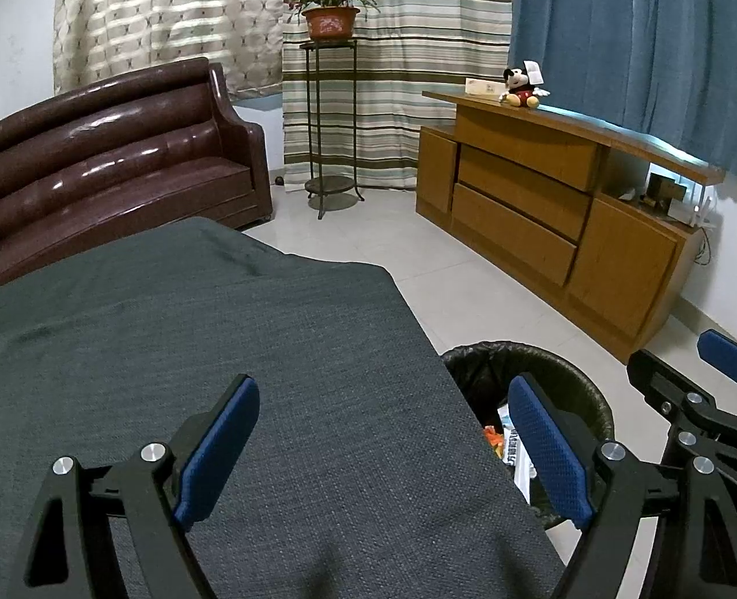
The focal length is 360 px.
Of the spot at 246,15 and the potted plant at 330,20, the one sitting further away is the spot at 246,15.
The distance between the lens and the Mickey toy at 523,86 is 114.7 centimeters.
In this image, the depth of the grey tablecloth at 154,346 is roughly 27.4 centimeters.
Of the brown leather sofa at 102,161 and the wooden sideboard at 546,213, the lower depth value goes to the wooden sideboard.
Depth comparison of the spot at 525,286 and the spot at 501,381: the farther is the spot at 525,286.
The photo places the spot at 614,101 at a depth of 105.8 centimeters.
